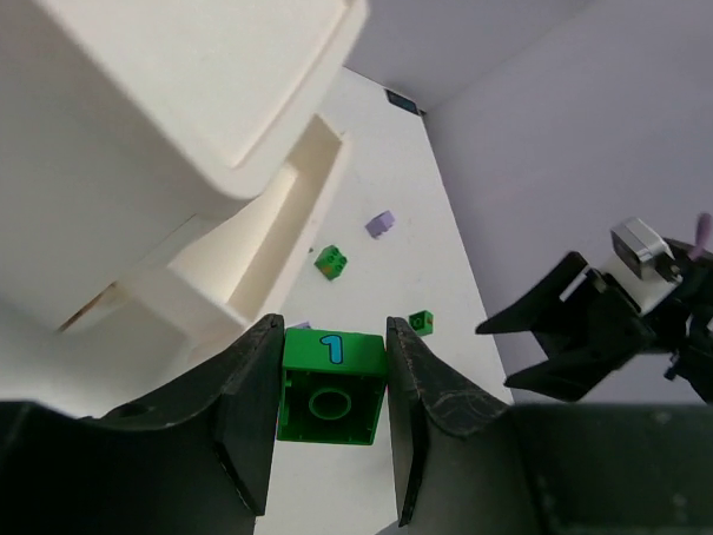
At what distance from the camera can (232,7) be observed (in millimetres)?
264

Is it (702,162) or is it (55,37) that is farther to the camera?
(702,162)

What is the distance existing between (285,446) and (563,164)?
0.70 metres

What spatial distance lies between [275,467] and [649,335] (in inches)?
14.15

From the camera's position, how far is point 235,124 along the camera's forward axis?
23.3cm

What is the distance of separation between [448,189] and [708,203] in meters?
0.46

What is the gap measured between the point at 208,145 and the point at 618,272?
37.2 centimetres

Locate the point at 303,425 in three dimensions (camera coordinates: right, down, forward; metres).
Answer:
(-0.016, 0.049, 0.141)

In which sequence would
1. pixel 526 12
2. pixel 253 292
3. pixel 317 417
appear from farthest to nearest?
pixel 526 12, pixel 253 292, pixel 317 417

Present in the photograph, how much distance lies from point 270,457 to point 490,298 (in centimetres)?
87.9

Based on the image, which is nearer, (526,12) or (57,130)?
(57,130)

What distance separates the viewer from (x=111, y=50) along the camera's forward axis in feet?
0.57

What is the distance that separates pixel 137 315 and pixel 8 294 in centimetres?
10.1

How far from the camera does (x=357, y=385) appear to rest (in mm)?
134

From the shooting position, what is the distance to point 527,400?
0.87 m

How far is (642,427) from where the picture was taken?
0.03m

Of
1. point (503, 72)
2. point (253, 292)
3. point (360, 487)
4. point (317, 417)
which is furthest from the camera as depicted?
point (503, 72)

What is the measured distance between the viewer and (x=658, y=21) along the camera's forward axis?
29.82 inches

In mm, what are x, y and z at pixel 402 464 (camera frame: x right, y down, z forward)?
(9, 40, 93)

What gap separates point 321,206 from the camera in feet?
1.33

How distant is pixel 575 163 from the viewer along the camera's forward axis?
842 mm

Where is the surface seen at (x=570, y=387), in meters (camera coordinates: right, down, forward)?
(0.194, 0.108, 0.417)
